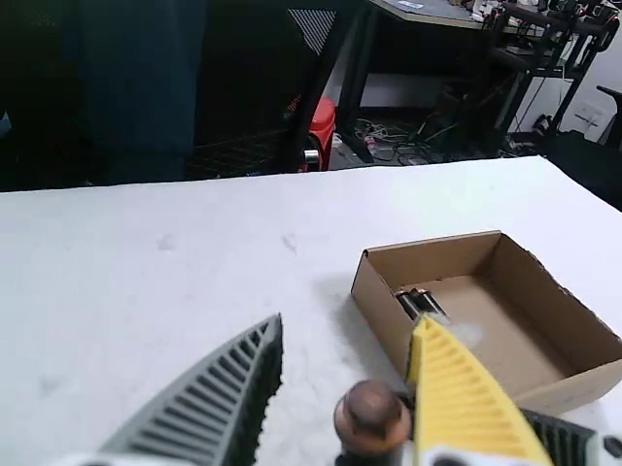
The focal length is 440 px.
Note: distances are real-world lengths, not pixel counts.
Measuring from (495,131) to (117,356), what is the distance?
7.985ft

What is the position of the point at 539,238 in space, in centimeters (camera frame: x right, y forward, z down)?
(26.6, 51.6, 0.6)

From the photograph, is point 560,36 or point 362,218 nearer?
point 362,218

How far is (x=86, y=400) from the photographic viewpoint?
0.272 metres

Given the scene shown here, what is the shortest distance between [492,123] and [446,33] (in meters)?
0.533

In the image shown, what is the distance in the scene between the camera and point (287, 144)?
0.811 metres

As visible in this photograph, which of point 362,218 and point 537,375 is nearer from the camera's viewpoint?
point 537,375

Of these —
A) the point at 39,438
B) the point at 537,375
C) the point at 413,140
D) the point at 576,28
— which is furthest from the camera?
the point at 413,140

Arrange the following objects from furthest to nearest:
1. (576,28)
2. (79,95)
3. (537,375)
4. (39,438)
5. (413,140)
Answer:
(413,140), (576,28), (79,95), (537,375), (39,438)

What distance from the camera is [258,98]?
0.674 m

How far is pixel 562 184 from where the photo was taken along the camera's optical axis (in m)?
0.644

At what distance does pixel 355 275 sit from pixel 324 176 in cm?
20.1

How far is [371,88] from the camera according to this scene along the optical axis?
2.429m

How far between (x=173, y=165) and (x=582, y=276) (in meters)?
0.464

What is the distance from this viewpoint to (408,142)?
247.6 centimetres

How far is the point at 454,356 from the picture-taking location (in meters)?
0.106

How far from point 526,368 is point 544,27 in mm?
1850

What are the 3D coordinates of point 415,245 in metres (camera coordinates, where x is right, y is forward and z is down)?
(0.087, 0.374, 0.010)

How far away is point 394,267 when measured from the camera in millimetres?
380

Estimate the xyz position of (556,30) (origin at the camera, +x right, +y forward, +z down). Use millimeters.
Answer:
(960, 1730, -799)

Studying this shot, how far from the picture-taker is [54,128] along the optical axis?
21.03 inches

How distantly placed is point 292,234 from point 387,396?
31.9 centimetres

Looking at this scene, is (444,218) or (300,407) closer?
(300,407)
